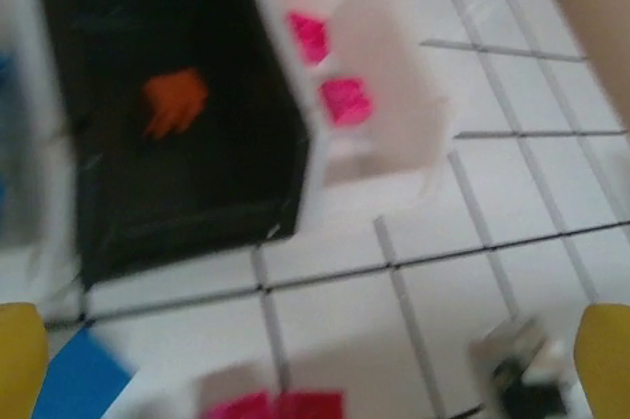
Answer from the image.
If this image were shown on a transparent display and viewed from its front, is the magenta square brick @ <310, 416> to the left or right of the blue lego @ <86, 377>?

Right

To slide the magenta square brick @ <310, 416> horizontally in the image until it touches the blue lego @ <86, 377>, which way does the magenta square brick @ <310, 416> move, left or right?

Left

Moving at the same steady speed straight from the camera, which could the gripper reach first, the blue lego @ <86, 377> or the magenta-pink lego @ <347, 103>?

The blue lego

